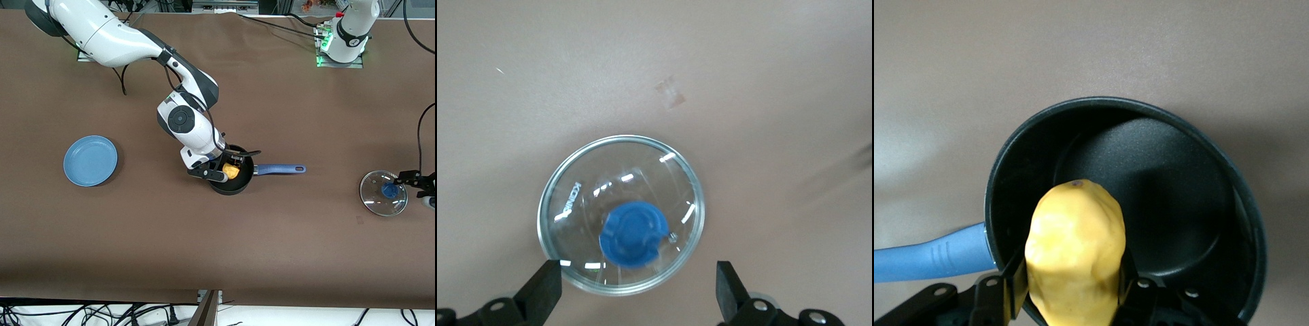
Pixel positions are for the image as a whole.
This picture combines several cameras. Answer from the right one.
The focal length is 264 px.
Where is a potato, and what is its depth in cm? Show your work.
Position in the image: (1074, 255)
Opposite edges: (1025, 252), (1123, 252)
Apparent size = 1123 - 1025 = 98 px
True size ≈ 4.8 cm
Depth = focal length · true size / apparent size = 264 · 4.8 / 98 = 12.9 cm
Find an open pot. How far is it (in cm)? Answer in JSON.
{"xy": [1146, 196], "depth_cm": 21.0}
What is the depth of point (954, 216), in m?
0.33
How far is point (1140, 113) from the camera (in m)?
0.20
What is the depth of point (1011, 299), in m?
0.12
